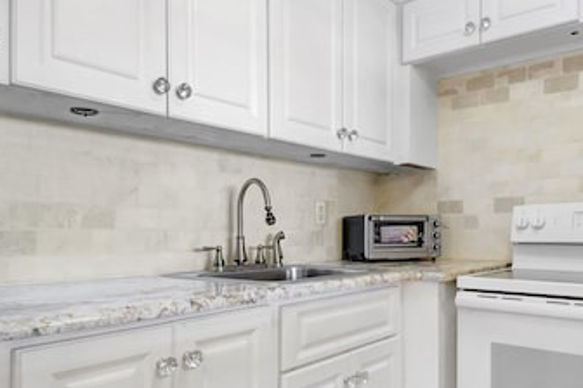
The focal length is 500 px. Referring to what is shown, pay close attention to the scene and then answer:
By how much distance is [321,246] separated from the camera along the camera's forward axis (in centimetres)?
248

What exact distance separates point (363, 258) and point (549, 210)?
2.85 feet

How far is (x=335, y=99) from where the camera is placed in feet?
6.93

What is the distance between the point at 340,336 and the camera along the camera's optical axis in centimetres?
162

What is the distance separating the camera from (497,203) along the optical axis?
2424 mm

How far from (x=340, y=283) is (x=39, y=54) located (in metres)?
1.01

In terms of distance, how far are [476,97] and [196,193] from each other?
1528 millimetres

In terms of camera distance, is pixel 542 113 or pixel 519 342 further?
pixel 542 113

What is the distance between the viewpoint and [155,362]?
1148mm

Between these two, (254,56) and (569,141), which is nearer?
(254,56)

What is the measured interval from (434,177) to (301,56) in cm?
113

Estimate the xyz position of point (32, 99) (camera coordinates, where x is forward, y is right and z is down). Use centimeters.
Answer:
(142, -66, -24)

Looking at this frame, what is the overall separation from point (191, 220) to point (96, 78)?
0.70m

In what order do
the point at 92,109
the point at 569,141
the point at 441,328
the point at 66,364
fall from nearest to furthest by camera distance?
1. the point at 66,364
2. the point at 92,109
3. the point at 441,328
4. the point at 569,141

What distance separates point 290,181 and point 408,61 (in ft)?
2.77

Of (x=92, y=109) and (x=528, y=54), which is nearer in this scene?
(x=92, y=109)

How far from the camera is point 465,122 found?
2.59 meters

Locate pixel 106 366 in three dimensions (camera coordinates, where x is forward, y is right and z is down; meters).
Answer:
(1.08, -0.38, 0.36)

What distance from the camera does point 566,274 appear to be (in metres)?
1.88

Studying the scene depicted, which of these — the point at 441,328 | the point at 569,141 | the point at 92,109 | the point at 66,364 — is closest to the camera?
the point at 66,364

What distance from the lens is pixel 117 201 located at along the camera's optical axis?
1.75m

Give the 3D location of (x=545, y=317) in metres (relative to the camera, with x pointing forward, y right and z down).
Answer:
(1.57, 0.85, 0.42)

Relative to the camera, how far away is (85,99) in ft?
4.55
